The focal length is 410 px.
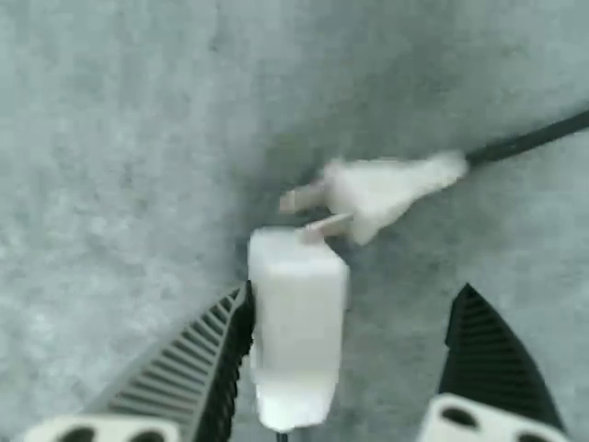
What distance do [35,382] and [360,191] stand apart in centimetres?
11.8

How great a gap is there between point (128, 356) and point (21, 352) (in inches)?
1.27

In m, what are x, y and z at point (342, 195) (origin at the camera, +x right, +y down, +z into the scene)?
(0.015, -0.008, 0.127)

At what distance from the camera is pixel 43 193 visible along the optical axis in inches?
4.76

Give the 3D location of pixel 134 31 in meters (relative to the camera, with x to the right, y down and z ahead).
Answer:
(-0.044, -0.052, 0.116)

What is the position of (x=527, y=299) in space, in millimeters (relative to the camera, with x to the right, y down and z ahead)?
(79, 26, 141)

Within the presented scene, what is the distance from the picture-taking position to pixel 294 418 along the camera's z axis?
121mm

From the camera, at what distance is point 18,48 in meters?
0.114

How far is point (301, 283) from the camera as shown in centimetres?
10.6

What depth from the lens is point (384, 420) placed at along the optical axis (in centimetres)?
14.5

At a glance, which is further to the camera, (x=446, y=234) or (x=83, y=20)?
(x=446, y=234)

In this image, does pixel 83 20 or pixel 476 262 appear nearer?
pixel 83 20

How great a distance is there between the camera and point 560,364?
0.146 meters

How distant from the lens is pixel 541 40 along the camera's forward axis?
4.96 inches

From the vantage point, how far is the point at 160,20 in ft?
0.379

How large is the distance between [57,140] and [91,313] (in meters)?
0.053

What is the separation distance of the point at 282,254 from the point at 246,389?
56mm

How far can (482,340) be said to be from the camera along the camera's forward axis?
9.3cm

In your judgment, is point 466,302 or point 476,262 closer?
point 466,302

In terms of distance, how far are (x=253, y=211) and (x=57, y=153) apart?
5.8cm

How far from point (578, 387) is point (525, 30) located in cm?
12.4
